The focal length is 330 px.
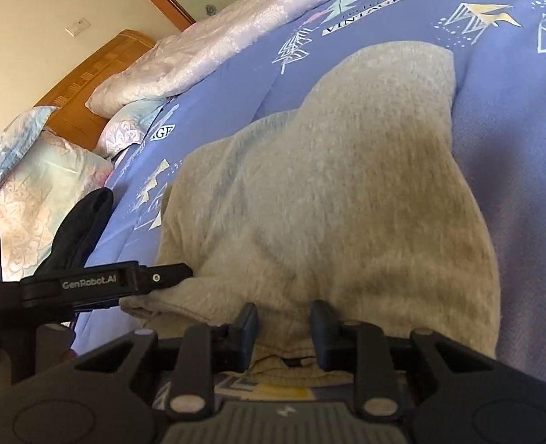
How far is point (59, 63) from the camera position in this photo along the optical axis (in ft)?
4.338

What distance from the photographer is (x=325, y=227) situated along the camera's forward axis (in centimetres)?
14.2

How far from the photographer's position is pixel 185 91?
1053 millimetres

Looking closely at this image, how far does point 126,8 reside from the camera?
67.49 inches

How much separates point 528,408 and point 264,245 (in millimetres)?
138

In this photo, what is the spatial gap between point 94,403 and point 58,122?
4.993 feet

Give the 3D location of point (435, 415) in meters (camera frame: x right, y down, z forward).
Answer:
(0.030, 0.036, 0.048)

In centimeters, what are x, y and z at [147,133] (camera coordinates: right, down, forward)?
(-41.2, -29.3, 99.7)

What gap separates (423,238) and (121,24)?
7.423 feet

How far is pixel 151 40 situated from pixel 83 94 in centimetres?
63.1

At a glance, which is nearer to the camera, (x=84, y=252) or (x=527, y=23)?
(x=527, y=23)

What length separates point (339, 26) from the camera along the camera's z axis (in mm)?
492

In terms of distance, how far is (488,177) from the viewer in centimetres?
15.4

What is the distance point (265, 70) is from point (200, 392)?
599 mm

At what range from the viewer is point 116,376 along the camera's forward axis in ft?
0.203

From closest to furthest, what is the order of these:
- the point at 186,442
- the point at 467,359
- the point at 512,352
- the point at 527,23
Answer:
the point at 186,442
the point at 467,359
the point at 512,352
the point at 527,23

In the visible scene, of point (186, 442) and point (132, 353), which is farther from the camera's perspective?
point (132, 353)

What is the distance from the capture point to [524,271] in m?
0.114

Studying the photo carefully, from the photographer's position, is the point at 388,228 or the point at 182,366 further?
the point at 388,228

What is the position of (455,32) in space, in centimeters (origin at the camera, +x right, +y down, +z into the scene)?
(19.1, -20.6, 26.7)

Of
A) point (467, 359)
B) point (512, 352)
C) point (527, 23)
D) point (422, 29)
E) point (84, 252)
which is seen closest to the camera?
point (467, 359)

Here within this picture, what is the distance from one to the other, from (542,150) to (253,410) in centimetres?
19.5

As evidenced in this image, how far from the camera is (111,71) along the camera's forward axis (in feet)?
4.717
